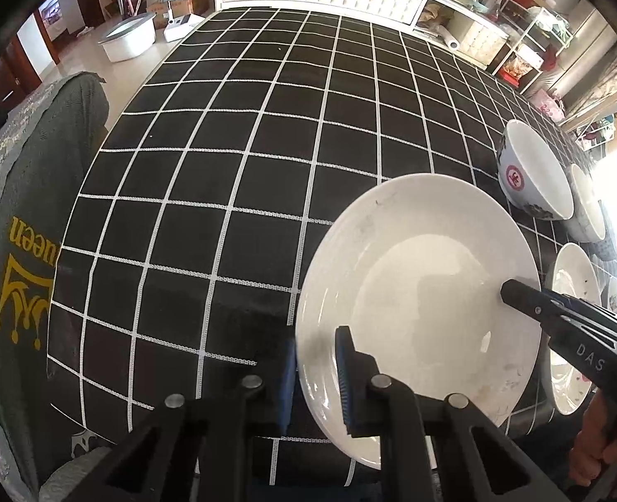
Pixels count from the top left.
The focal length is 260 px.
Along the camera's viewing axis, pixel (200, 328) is 13.7 centimeters out.
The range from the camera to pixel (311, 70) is 21.5 centimeters.
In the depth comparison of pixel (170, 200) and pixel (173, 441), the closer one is pixel (173, 441).
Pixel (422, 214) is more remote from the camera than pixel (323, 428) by 4.3 centimeters.
